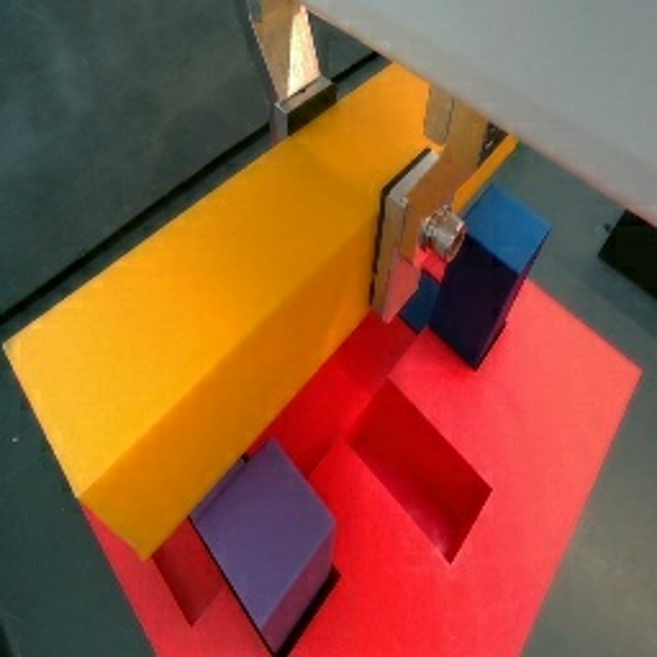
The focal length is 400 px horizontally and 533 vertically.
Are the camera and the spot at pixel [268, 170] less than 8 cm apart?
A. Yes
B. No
B

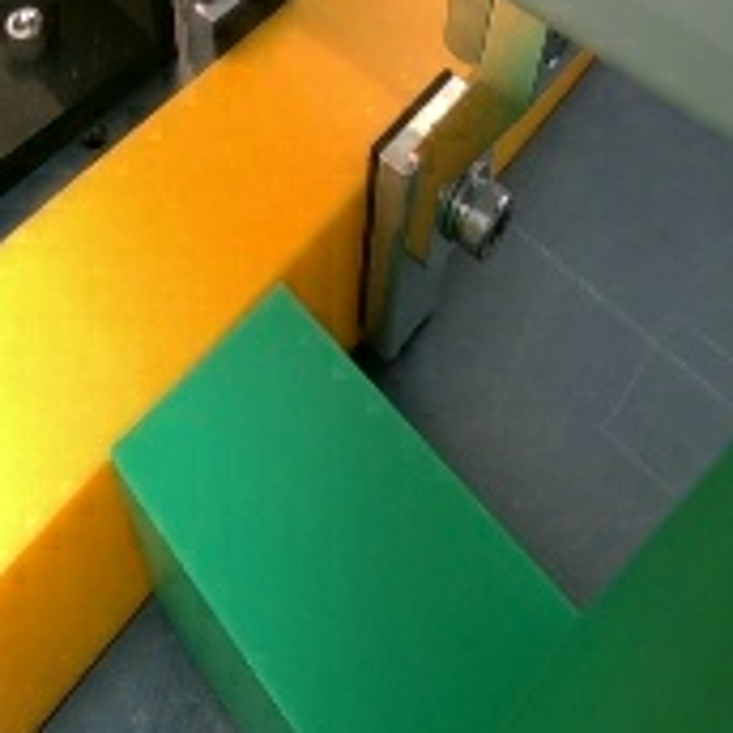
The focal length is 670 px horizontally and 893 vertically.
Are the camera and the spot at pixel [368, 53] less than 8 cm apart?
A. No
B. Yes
A

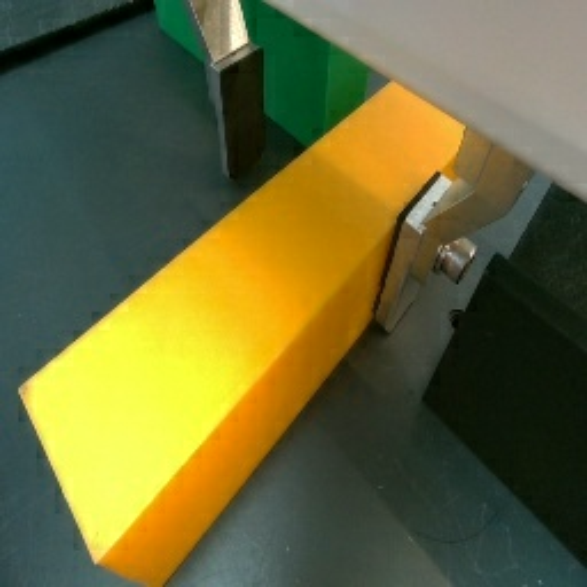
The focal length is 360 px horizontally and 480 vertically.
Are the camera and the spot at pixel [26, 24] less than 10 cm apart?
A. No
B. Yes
A

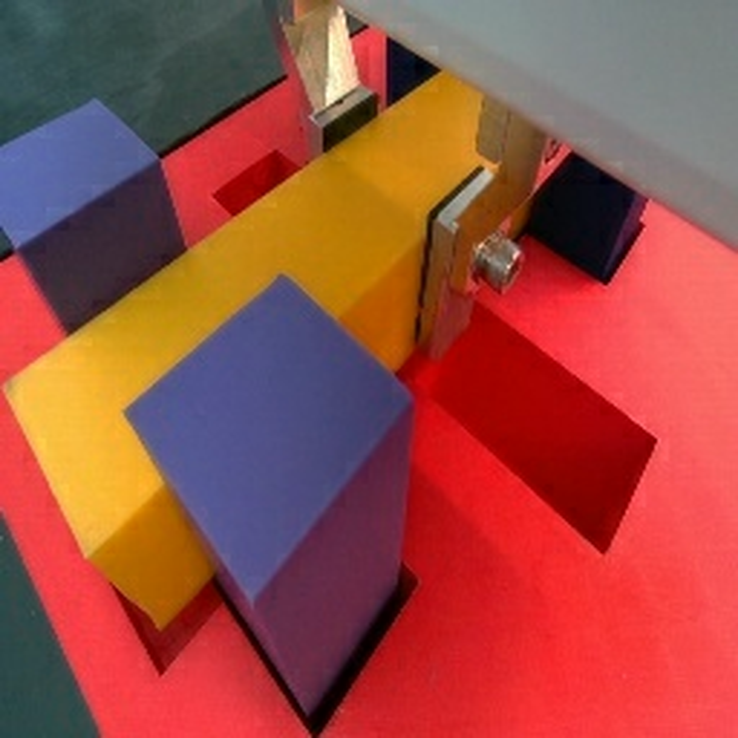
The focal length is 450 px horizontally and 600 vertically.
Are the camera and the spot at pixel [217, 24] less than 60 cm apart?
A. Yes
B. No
A

